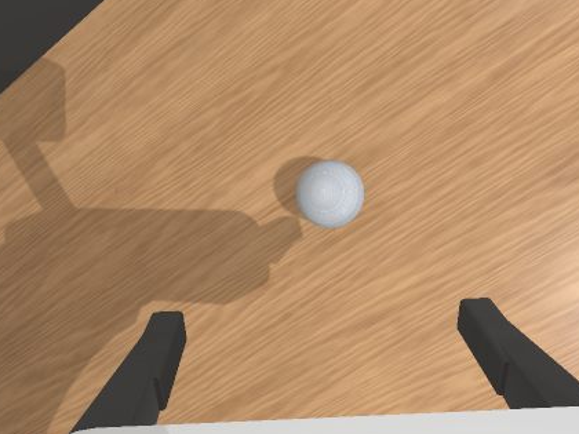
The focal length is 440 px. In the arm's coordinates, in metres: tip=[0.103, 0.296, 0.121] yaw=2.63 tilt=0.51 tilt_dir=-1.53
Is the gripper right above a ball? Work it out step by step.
Ball: pixel (330, 193)
Where the gripper would land: (365, 275)
Gap right in the image ≈ -0.012 m
Gap up in the image ≈ 0.048 m
Image right, in the arm's axes = (cos(yaw), sin(yaw)) = (cos(2.63), sin(2.63)) = (-0.872, 0.490)
Image up, in the arm's axes = (-sin(yaw), cos(yaw)) = (-0.490, -0.872)
Move = gap right · image right + gap up · image up = -0.012 · (-0.872, 0.490) + 0.048 · (-0.490, -0.872) = (-0.013, -0.048) m
Goal = tip + move = (0.103, 0.296) + (-0.013, -0.048) = (0.090, 0.248) m
Distance to move = √((-0.013)² + (-0.048)²) = 0.050 m
Lined up (within 0.02 m)? 0.050 ≥ 0.02, so no
